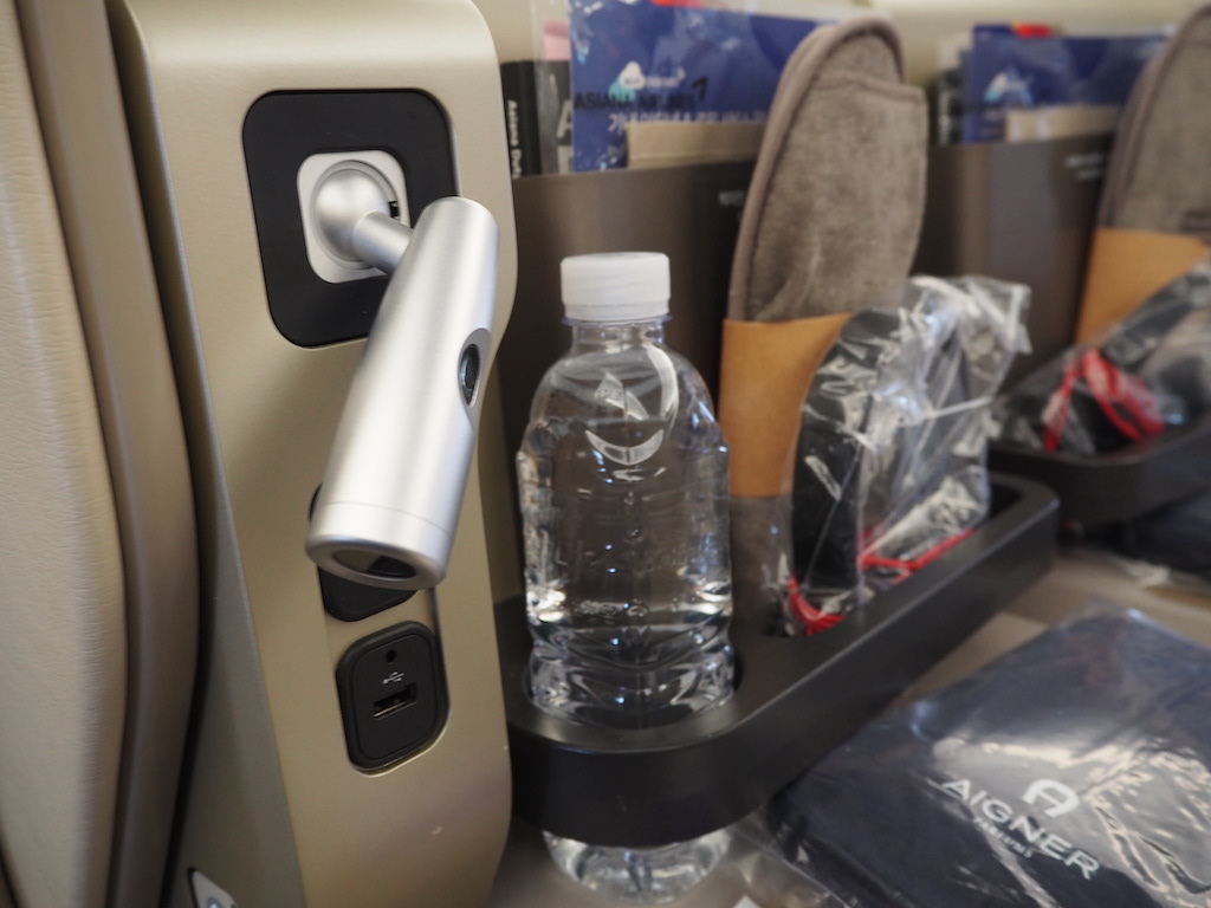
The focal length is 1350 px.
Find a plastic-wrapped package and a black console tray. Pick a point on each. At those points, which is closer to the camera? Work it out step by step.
Plastic-wrapped package: at (898, 440), depth ≈ 48.3 cm
Black console tray: at (768, 694), depth ≈ 42.3 cm
Compare the depths: 42.3 < 48.3
Closer to the camera: black console tray
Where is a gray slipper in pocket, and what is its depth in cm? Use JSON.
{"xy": [811, 258], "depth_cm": 46.5}
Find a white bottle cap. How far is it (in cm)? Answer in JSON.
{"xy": [615, 286], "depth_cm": 39.6}
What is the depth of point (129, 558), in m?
0.320
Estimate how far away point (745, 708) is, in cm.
41.6
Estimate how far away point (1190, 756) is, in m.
0.431
